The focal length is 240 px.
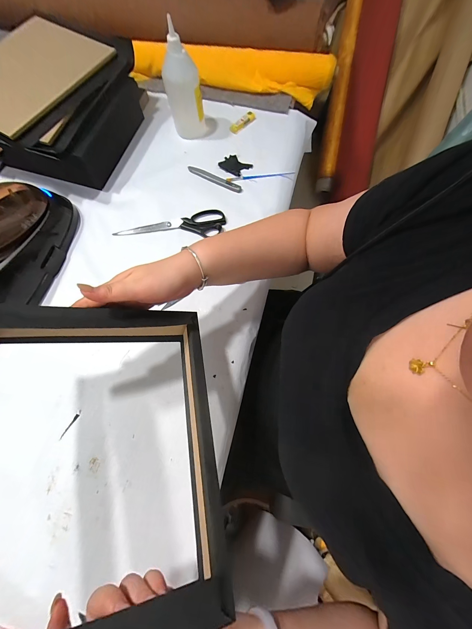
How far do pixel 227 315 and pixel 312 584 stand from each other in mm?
658

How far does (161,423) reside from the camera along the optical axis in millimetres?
418

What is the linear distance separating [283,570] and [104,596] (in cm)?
59.0

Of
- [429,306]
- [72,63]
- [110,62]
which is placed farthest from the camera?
[72,63]

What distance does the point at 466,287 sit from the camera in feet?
0.543

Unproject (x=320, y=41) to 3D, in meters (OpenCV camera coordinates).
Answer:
(0.200, -0.651, 0.573)

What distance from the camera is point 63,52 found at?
23.27 inches

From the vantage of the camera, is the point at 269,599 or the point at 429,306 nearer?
the point at 429,306

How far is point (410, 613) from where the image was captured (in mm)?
159

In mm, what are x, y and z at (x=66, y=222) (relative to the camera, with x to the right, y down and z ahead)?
(-383, -209, 545)

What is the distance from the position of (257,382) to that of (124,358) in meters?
0.286

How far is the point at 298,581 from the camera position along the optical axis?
564 millimetres

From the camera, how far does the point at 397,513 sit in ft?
0.568

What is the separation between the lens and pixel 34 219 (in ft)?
1.501

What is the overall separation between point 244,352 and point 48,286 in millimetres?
432

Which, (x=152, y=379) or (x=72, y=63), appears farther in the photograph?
(x=72, y=63)

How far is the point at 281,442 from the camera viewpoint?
29.9cm

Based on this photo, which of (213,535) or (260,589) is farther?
(260,589)

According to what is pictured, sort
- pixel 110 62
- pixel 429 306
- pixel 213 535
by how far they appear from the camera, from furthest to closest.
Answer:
pixel 110 62 > pixel 213 535 > pixel 429 306

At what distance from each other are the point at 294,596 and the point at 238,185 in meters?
0.948

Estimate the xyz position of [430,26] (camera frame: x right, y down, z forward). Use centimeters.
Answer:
(84.0, -124.3, 103.8)

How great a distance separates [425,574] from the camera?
0.500 feet

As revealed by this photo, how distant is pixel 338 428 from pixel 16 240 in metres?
0.591
